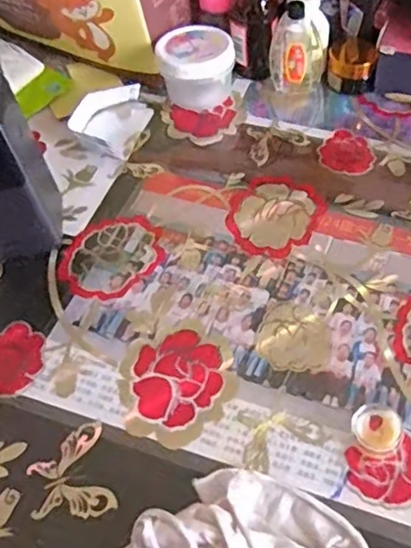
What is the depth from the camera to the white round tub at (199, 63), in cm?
53.2
